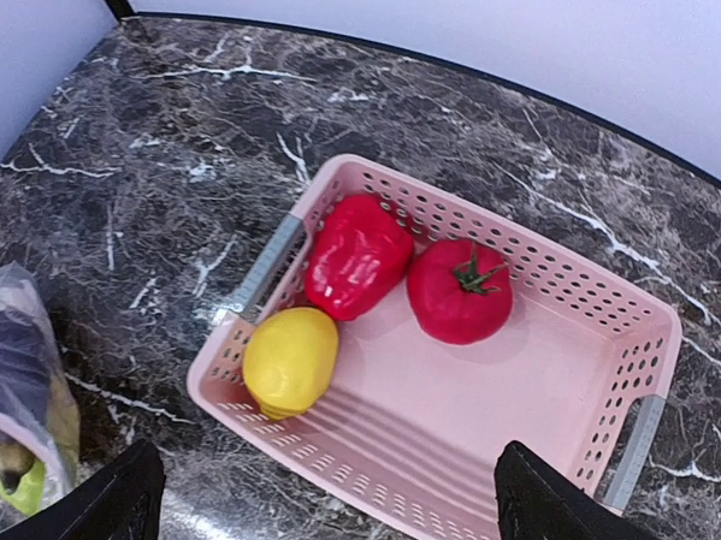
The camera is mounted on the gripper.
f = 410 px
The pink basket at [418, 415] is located 22.9 cm from the end effector's fingertips.
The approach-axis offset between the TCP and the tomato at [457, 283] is 17.9 cm.
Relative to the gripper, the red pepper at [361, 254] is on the right.
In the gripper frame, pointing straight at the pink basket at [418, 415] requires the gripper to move down.
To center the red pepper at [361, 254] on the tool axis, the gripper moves 2.2 cm right and 3.4 cm down.
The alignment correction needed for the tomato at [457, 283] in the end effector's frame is 8.8 cm right and 4.5 cm down.
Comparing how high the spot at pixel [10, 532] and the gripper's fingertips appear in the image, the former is lower.
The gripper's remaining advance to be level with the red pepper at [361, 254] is 20.3 cm.
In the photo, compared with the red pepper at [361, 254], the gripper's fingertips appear lower.
